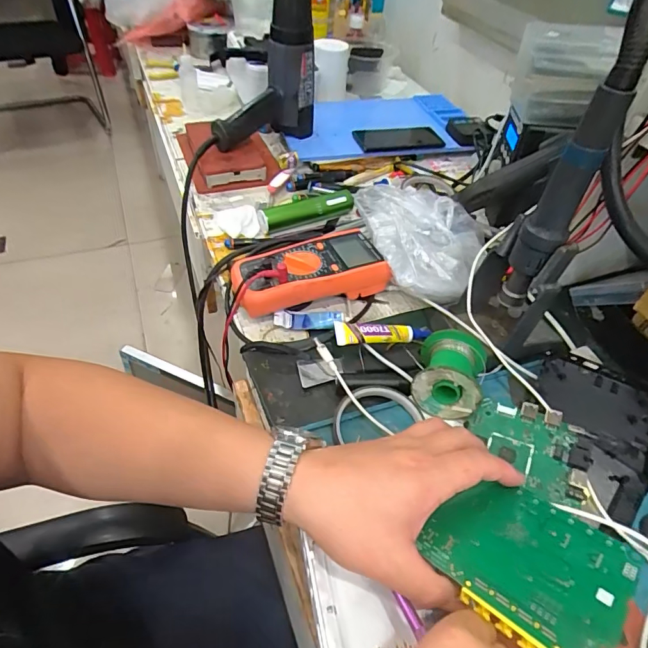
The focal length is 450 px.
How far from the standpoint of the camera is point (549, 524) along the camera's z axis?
0.31 m

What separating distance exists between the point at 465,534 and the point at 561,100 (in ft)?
1.77

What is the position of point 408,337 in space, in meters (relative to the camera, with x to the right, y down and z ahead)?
(0.094, 0.015, 0.496)

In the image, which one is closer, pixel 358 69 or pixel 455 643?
pixel 455 643

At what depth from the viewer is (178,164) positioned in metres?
0.77

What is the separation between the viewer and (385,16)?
130.5 centimetres

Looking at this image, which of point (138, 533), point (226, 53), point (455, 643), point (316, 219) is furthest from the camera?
point (226, 53)

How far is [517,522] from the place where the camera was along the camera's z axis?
12.35 inches

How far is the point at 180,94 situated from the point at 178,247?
1005mm

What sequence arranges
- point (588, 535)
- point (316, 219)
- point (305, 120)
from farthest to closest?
point (305, 120)
point (316, 219)
point (588, 535)

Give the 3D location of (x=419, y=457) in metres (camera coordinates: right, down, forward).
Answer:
(0.066, 0.093, 0.311)

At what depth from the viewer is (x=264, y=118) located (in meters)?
0.79

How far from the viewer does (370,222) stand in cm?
57.2

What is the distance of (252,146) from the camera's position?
78.1 cm

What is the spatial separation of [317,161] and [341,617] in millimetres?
670

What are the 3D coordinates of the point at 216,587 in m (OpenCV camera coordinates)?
(-0.118, 0.290, 0.494)

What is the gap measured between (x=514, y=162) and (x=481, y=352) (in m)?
0.29

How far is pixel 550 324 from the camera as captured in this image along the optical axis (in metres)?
0.50

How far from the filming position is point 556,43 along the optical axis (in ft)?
1.75

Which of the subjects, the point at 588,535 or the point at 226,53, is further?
the point at 226,53

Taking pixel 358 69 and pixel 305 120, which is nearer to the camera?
pixel 305 120

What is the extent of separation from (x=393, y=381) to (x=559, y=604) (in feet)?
0.76

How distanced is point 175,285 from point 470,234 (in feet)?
4.76
